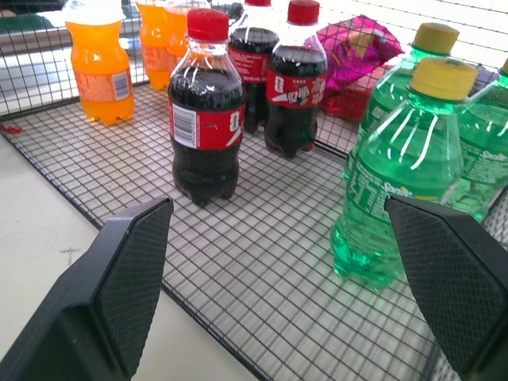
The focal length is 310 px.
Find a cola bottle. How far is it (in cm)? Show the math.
Position in the image: (207, 105)
Endpoints: (169, 109), (243, 106)
Apparent size = √((243 − 169)² + (109 − 106)²) = 74 px
True size ≈ 6.0 cm
Distance = focal length × true size ÷ apparent size = 310 × 6.0 ÷ 74 = 25.1 cm
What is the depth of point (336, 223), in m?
0.244
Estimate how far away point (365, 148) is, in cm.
19.3
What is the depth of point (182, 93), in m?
0.236
